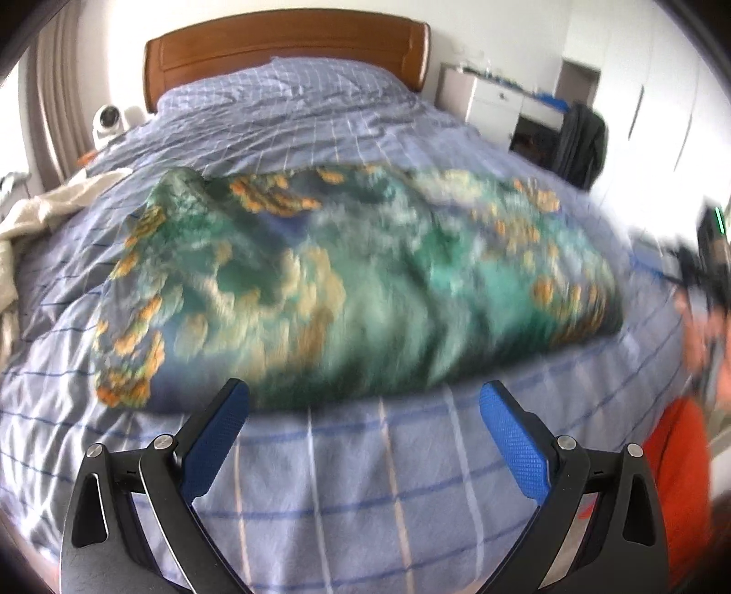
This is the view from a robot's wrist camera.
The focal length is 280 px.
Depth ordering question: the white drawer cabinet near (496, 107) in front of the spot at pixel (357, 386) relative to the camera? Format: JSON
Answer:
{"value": false}
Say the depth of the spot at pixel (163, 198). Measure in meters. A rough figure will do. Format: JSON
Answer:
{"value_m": 0.21}
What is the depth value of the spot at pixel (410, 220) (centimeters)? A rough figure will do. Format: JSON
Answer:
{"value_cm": 23}
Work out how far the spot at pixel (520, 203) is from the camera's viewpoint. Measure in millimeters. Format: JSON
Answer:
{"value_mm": 307}
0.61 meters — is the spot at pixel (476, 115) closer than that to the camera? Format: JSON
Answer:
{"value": false}
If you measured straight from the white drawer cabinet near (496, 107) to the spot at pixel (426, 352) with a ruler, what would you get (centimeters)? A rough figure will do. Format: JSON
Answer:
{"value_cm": 180}
